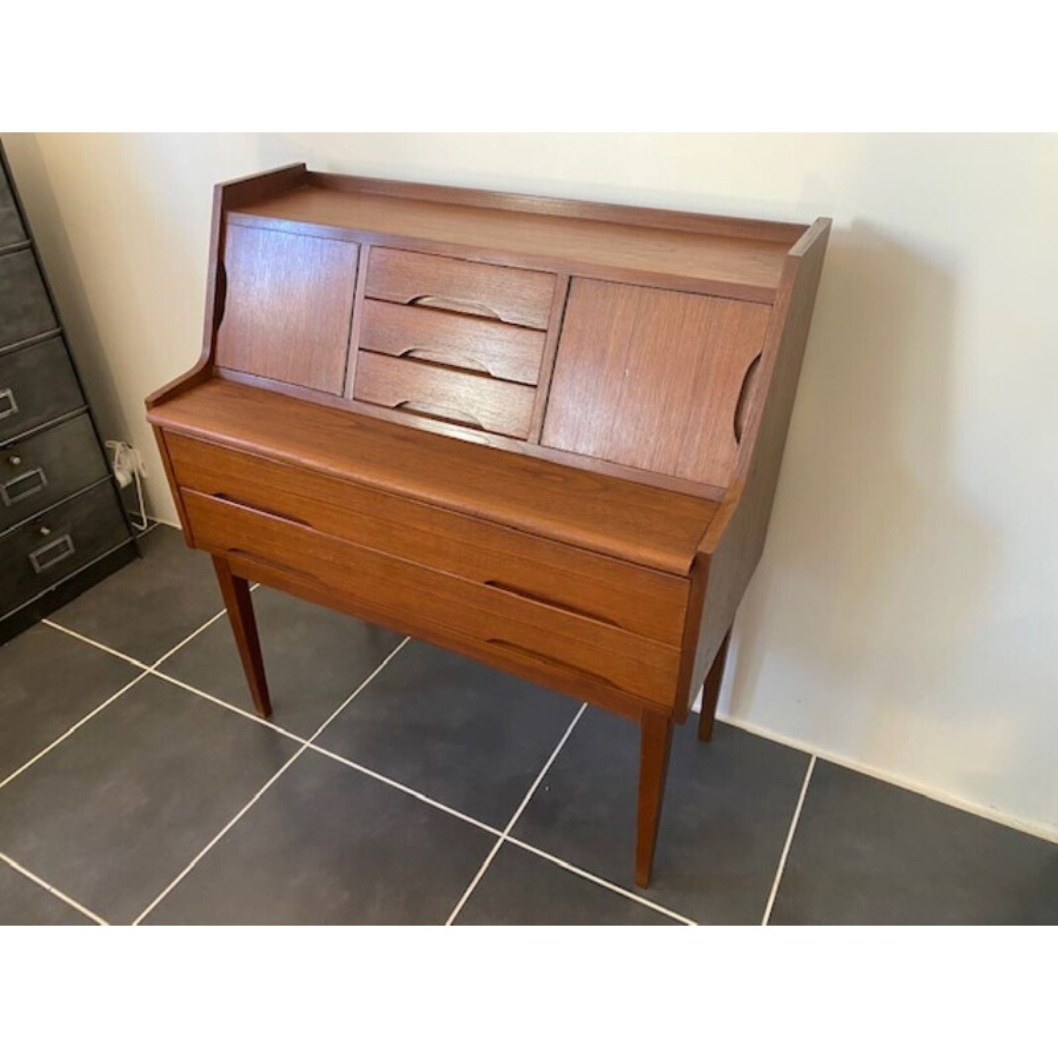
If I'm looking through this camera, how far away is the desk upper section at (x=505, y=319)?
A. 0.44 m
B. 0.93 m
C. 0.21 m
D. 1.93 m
D
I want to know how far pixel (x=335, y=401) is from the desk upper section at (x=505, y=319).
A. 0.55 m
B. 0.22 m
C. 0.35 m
C
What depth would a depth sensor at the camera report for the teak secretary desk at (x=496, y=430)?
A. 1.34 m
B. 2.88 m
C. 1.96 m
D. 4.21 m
C
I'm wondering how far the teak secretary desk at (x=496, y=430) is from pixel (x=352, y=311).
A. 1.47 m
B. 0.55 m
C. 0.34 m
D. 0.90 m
C
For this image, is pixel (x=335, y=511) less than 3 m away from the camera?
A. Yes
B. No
A
